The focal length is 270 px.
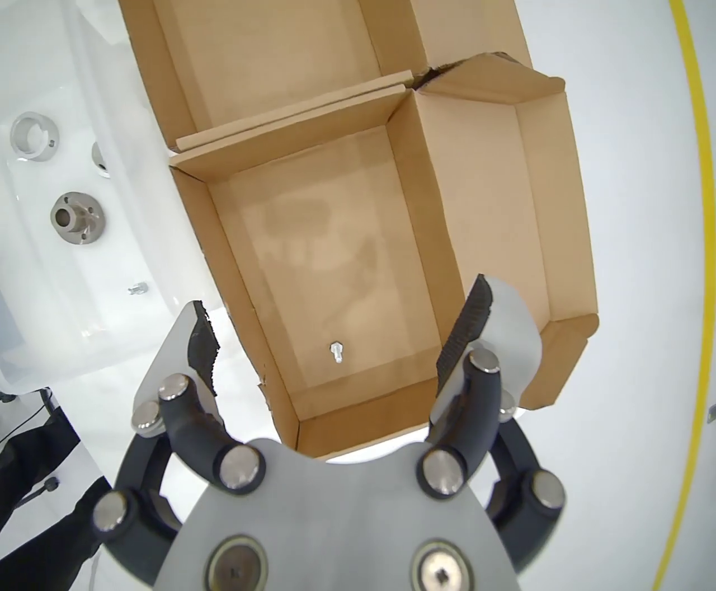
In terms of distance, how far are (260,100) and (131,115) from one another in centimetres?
13.3

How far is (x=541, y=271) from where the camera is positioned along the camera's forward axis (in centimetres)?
36.2

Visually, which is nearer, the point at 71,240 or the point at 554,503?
the point at 554,503

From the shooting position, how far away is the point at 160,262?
29.5 centimetres

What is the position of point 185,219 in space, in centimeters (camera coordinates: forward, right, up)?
(28.8, -17.1, 7.3)

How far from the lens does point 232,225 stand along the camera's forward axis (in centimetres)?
29.2

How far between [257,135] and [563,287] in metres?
0.432

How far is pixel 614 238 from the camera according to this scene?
0.470 metres

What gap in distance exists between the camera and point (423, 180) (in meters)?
0.253

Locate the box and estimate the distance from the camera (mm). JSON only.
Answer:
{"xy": [312, 234], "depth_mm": 300}

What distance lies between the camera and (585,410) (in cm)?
61.2

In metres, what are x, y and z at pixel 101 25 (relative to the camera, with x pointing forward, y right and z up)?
(0.244, -0.249, 0.271)

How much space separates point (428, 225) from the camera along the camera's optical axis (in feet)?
0.897

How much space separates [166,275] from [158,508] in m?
0.286

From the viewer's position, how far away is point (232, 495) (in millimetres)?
53

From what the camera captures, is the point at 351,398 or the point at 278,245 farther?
the point at 351,398

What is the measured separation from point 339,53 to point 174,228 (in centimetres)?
25.3

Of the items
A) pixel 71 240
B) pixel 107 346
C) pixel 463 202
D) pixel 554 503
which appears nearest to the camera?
pixel 554 503
